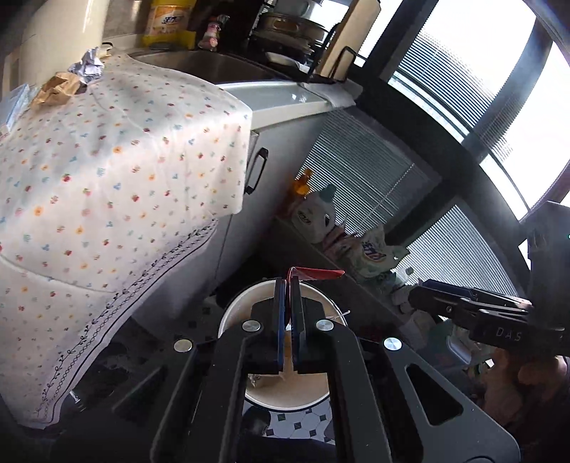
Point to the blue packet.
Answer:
(11, 107)

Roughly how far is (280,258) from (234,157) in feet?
2.668

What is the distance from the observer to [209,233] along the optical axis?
41.1 centimetres

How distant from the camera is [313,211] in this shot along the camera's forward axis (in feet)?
2.713

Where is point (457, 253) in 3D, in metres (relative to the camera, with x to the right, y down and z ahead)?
(0.701, 0.103, 0.679)

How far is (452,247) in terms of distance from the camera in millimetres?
682

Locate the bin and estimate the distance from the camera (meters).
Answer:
(227,314), 0.320 meters

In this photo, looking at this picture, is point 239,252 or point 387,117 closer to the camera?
point 387,117

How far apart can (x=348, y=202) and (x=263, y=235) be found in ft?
1.308

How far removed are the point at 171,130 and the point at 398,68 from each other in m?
0.676

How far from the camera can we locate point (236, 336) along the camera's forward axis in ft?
0.236

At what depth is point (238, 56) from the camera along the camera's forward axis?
0.475 metres

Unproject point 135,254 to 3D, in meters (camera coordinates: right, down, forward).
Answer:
(-0.183, 0.032, 0.223)

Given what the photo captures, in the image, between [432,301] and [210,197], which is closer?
[432,301]

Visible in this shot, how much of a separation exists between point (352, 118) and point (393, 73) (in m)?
0.226

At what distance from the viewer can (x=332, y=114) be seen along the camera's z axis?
68.9 centimetres

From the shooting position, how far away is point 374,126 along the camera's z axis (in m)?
0.635

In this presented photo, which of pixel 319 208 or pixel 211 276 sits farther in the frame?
pixel 319 208

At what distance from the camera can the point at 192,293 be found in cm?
66.3
